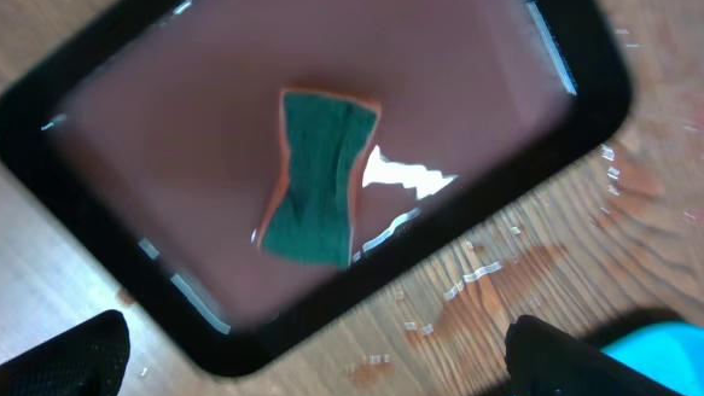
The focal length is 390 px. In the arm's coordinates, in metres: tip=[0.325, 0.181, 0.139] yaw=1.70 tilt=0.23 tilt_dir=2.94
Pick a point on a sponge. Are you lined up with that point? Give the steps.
Sponge: at (318, 175)
Spot straight below the gripper: (299, 196)
Error right in the image: about 0.011 m
Error up in the image: about 0.013 m
Image right, in the arm's axes = (cos(yaw), sin(yaw)) = (cos(1.70), sin(1.70)) = (-0.129, 0.992)
Image up, in the arm's axes = (-sin(yaw), cos(yaw)) = (-0.992, -0.129)
Move = error right * image right + error up * image up = 0.011 * (-0.129, 0.992) + 0.013 * (-0.992, -0.129) = (-0.014, 0.009) m
Goal = tip + move = (0.325, 0.181) + (-0.014, 0.009) = (0.311, 0.190) m
Length of the move = sqrt((-0.014)^2 + 0.009^2) = 0.017 m
Lined up (within 0.02 m)? 0.017 < 0.02, so yes
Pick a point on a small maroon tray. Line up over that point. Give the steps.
Small maroon tray: at (41, 115)
Spot straight below the gripper: (299, 196)
Error right in the image: about -0.132 m
Error up in the image: about 0.047 m
Image right, in the arm's axes = (cos(yaw), sin(yaw)) = (cos(1.70), sin(1.70)) = (-0.129, 0.992)
Image up, in the arm's axes = (-sin(yaw), cos(yaw)) = (-0.992, -0.129)
Move = error right * image right + error up * image up = -0.132 * (-0.129, 0.992) + 0.047 * (-0.992, -0.129) = (-0.030, -0.137) m
Goal = tip + move = (0.325, 0.181) + (-0.030, -0.137) = (0.295, 0.044) m
Length of the move = sqrt((-0.030)^2 + (-0.137)^2) = 0.140 m
Lined up before the move (within 0.02 m)? 0.140 >= 0.02, so no
